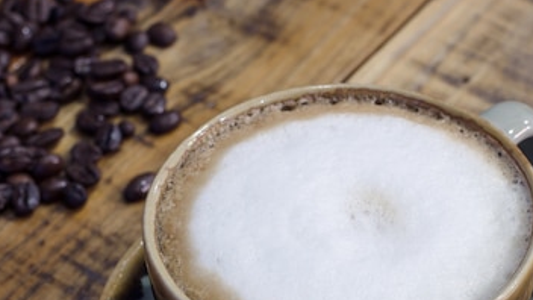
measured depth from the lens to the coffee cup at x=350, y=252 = 48.2 centimeters
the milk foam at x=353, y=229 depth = 48.7 centimeters
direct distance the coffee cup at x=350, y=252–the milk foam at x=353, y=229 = 0.9 centimeters
